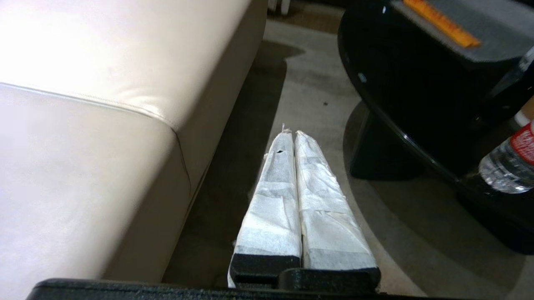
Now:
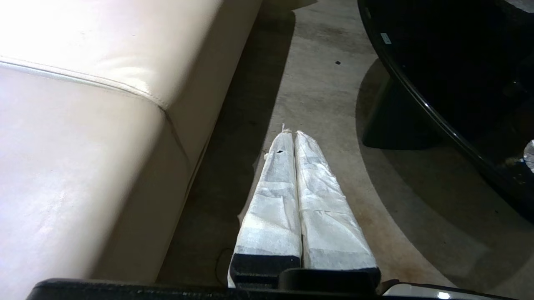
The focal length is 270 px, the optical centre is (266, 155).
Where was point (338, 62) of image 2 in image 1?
[325, 103]
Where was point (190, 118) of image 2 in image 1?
[195, 142]
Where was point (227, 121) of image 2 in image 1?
[224, 154]
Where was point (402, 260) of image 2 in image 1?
[393, 286]
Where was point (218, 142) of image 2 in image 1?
[215, 172]
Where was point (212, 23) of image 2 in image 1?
[217, 64]
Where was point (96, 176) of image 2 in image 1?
[116, 182]
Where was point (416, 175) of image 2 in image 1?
[402, 204]
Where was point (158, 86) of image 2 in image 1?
[171, 111]
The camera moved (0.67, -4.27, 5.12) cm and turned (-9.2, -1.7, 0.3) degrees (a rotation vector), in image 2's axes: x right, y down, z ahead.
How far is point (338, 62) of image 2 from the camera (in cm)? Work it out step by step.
In image 1: (325, 103)
Lens distortion: small
With the camera's turn undone = (325, 103) rotated by (9.2, 1.7, -0.3) degrees = (336, 55)
Shift in y = 55 − 62 = -7 px, too small to triangulate
Depth ≈ 99.5 cm
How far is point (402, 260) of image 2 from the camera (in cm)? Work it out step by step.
In image 1: (393, 286)
Lens distortion: small
With the camera's turn undone = (393, 286) rotated by (9.2, 1.7, -0.3) degrees = (395, 237)
Shift in y = 237 − 260 = -23 px
Pixels from centre = 237 − 155 = 82 px
Depth = (focal length × move down − pixels from centre × move ahead) ÷ shift = (270 × (-4.27) − 82 × 5.12) ÷ (-23) = (-1152.9 − 419.84) ÷ (-23) = -1572.74 ÷ (-23) = 68.4 cm
